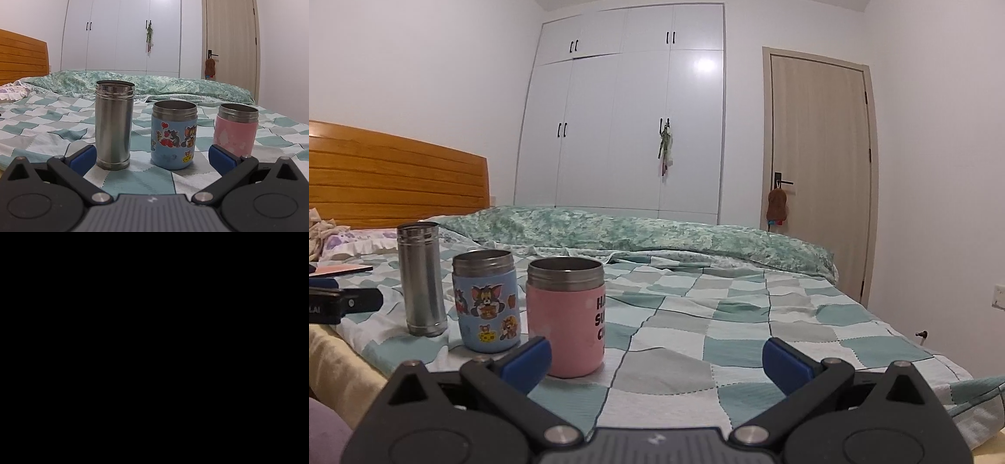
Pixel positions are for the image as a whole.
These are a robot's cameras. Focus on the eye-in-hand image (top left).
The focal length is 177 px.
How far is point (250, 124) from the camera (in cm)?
27.0
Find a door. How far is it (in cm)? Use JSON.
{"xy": [230, 44], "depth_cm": 226.9}
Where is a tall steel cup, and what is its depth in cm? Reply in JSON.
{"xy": [113, 124], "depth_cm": 26.8}
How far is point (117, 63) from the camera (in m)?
2.34
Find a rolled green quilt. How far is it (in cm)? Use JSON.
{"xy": [154, 84], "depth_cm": 119.1}
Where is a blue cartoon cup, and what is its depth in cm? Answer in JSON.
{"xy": [173, 134], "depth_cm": 27.9}
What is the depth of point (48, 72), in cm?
193.8
